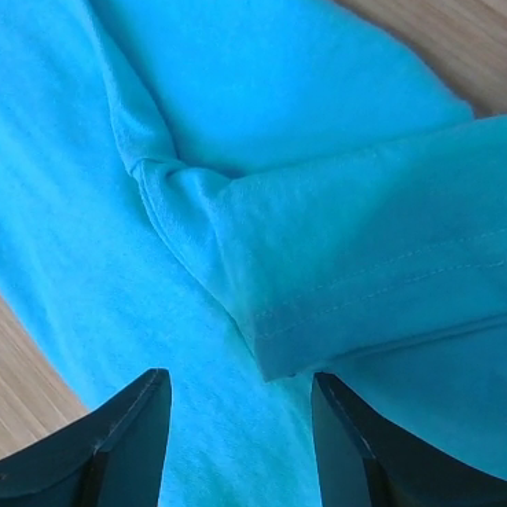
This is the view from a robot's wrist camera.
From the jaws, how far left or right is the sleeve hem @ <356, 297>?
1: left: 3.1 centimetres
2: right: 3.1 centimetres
2
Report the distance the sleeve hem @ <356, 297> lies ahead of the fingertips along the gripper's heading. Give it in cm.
1.2 centimetres
